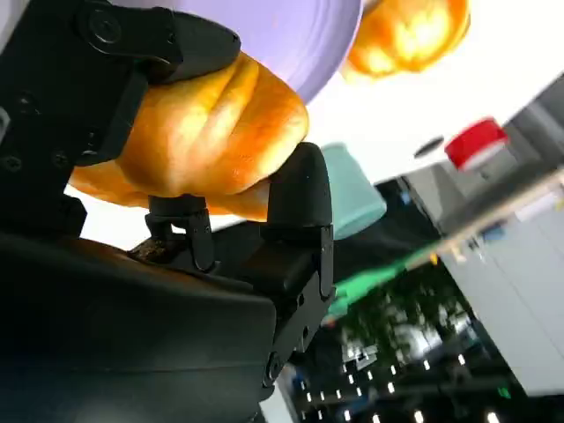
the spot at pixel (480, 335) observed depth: 3.486 m
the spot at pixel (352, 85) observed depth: 0.289 m
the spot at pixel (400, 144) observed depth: 0.512 m
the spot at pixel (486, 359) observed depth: 3.543 m
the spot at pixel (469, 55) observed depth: 0.372 m
